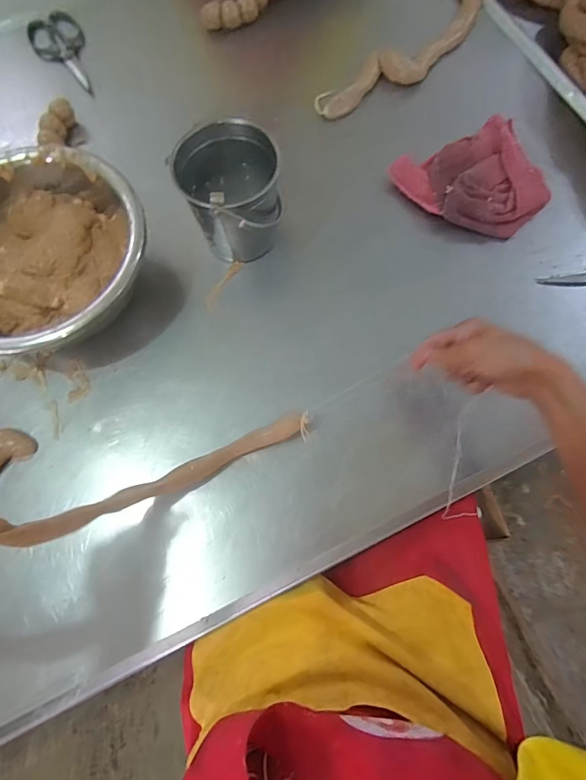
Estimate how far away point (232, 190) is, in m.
0.526
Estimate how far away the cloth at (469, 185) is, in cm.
64.2
